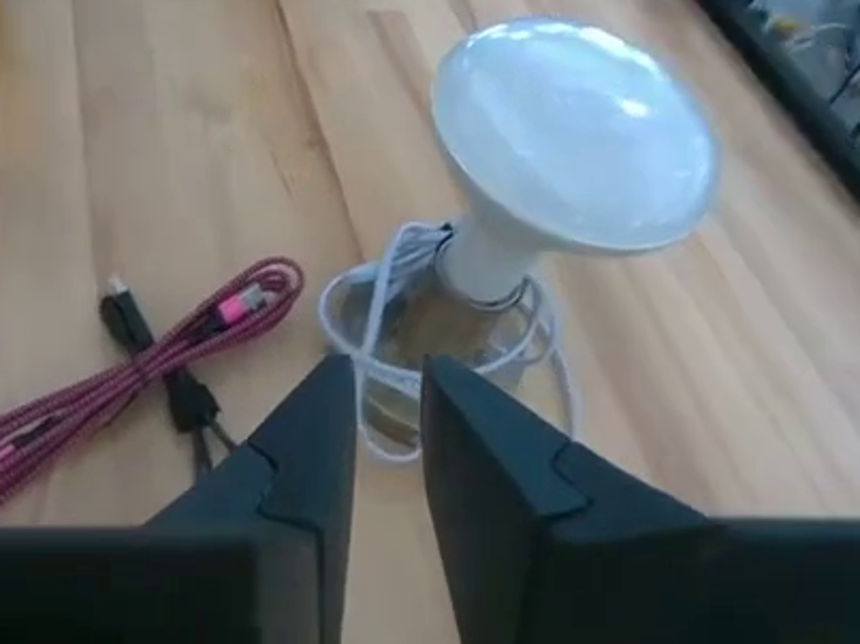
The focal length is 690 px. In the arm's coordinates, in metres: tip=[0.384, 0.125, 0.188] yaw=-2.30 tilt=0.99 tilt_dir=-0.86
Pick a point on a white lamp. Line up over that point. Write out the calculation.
White lamp: pixel (568, 141)
Going straight down, the gripper lands at: (260, 604)
Gap right in the picture ≈ 0.068 m
Gap up in the picture ≈ 0.100 m
Picture right, in the arm's axes = (cos(yaw), sin(yaw)) = (cos(-2.30), sin(-2.30)) = (-0.666, -0.746)
Picture up, in the arm's axes = (-sin(yaw), cos(yaw)) = (0.746, -0.666)
Move = gap right * picture right + gap up * picture up = 0.068 * (-0.666, -0.746) + 0.100 * (0.746, -0.666) = (0.029, -0.117) m
New position = tip + move = (0.384, 0.125) + (0.029, -0.117) = (0.413, 0.008) m
Distance to move = sqrt(0.029^2 + (-0.117)^2) = 0.121 m
Lined up before moving (within 0.02 m)? 0.121 >= 0.02, so no
